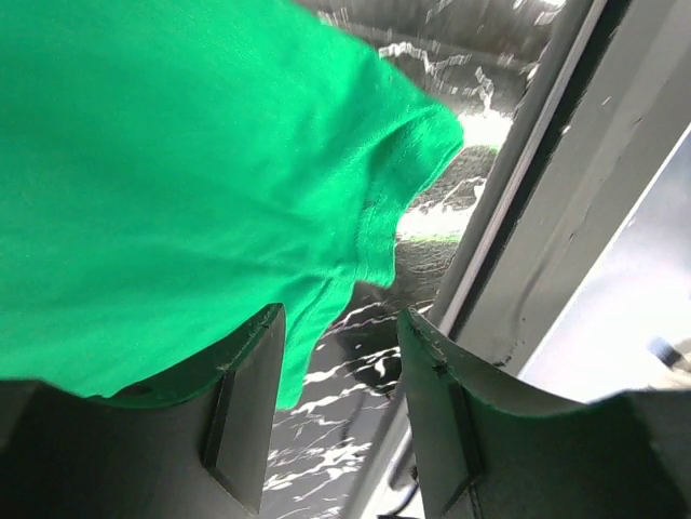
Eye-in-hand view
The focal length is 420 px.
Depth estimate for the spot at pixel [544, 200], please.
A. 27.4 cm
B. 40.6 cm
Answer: A
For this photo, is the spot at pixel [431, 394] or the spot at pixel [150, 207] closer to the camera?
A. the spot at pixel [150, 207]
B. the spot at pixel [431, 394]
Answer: B
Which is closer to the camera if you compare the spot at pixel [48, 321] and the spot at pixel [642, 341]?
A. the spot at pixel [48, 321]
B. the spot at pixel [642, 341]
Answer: A
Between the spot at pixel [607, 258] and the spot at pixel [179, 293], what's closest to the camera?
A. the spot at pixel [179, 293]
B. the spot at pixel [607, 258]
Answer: A
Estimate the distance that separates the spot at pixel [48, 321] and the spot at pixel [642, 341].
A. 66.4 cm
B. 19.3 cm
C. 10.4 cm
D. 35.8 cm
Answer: A
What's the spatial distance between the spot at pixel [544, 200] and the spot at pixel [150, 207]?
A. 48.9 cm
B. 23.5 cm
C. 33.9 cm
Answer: B
